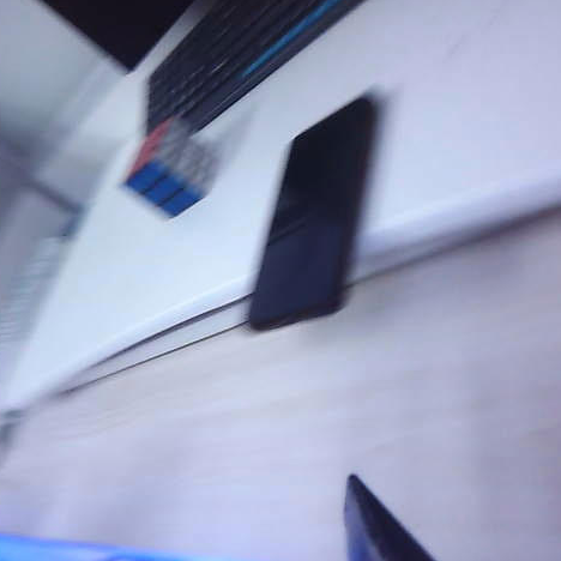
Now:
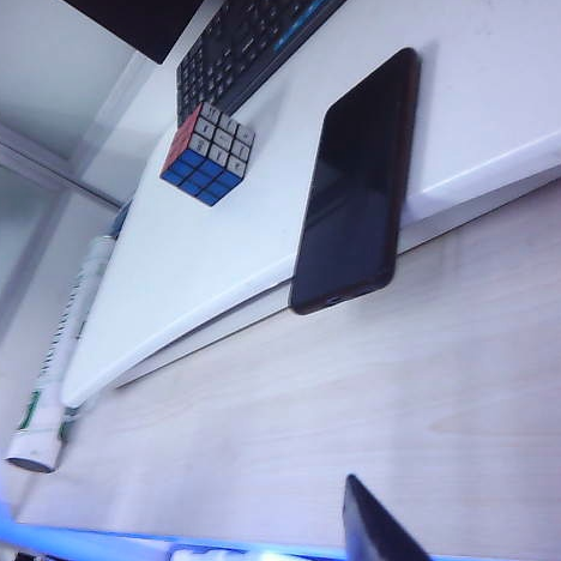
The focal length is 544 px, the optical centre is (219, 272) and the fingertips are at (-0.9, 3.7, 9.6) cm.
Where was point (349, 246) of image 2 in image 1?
[305, 270]
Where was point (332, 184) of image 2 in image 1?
[295, 206]
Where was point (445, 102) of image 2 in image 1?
[405, 142]
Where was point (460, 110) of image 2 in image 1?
[418, 154]
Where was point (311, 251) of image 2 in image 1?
[267, 271]
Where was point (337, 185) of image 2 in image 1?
[299, 208]
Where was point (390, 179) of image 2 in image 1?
[348, 211]
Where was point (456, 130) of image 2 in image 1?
[413, 172]
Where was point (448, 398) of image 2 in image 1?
[391, 422]
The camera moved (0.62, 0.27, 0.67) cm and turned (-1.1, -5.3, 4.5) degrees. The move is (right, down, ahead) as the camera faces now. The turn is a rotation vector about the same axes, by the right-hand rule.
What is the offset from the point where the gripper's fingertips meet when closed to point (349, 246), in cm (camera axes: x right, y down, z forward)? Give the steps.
Same point in image 1: (305, 270)
Lens distortion: small
Corrected for the turn = (305, 270) rotated by (1.1, 5.3, -4.5) degrees = (357, 251)
Shift in x = 357 − 349 = 8 px, too small to triangulate
Depth by eye ≈ 27.7 cm
Right of the camera = (x − centre x) × depth ÷ focal length = (349 − 219) × 27.7 ÷ 544 = 6.6 cm
Down from the camera = (y − centre y) × depth ÷ focal length = (246 − 272) × 27.7 ÷ 544 = -1.3 cm
Offset = (right, down, depth) − fingertips = (6.6, -1.3, 27.7) − (-0.9, 3.7, 9.6) = (7.5, -5.0, 18.1) cm
Between the fingers? no
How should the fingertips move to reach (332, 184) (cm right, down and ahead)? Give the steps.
Same point in image 1: (295, 206)
Lens distortion: small
Corrected for the turn = (295, 206) rotated by (1.1, 5.3, -4.5) degrees = (341, 186)
Shift in x = 341 − 332 = 9 px, too small to triangulate
Depth by eye ≈ 31.8 cm
Right of the camera = (x − centre x) × depth ÷ focal length = (332 − 219) × 31.8 ÷ 544 = 6.6 cm
Down from the camera = (y − centre y) × depth ÷ focal length = (184 − 272) × 31.8 ÷ 544 = -5.1 cm
Offset = (right, down, depth) − fingertips = (6.6, -5.1, 31.8) − (-0.9, 3.7, 9.6) = (7.5, -8.8, 22.2) cm
Between the fingers? no
